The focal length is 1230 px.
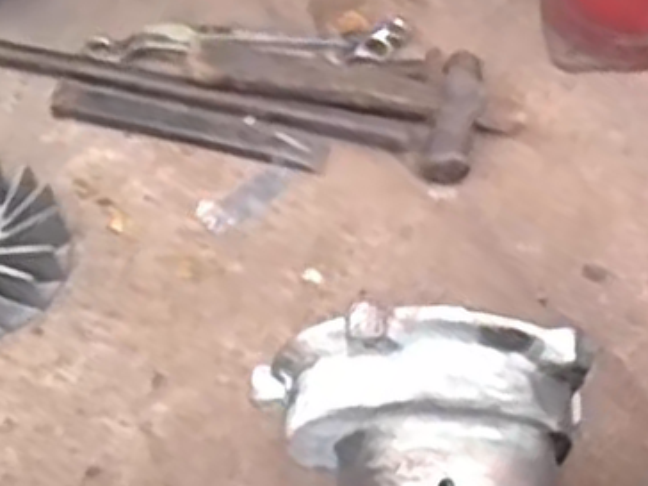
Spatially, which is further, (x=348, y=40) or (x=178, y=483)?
(x=348, y=40)

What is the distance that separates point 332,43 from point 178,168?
17.6cm

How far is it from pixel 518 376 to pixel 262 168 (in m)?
0.373

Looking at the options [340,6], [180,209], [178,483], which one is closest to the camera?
[178,483]

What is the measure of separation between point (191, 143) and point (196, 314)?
0.523 feet

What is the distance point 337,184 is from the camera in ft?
3.272

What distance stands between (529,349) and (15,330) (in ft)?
1.364

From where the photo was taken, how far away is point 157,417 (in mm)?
894

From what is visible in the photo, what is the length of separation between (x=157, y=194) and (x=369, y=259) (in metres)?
0.181

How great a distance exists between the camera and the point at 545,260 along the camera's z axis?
953 millimetres

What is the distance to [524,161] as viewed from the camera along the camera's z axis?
3.290 feet

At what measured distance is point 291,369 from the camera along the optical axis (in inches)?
29.52

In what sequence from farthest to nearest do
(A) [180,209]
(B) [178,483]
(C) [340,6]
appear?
(C) [340,6] → (A) [180,209] → (B) [178,483]

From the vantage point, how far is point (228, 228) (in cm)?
97.7

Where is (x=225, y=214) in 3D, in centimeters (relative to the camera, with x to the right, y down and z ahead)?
(-7.9, -2.3, 98.4)

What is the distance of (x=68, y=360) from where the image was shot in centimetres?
91.7

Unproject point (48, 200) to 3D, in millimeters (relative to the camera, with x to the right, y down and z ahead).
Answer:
(-212, -33, 958)

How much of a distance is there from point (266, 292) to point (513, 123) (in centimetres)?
25.0

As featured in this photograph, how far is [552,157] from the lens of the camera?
39.70 inches

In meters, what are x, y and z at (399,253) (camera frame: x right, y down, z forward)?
(0.059, 0.008, 0.956)

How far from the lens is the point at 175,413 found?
893mm

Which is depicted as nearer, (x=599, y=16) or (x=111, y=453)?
(x=111, y=453)

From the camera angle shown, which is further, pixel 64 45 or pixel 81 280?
pixel 64 45
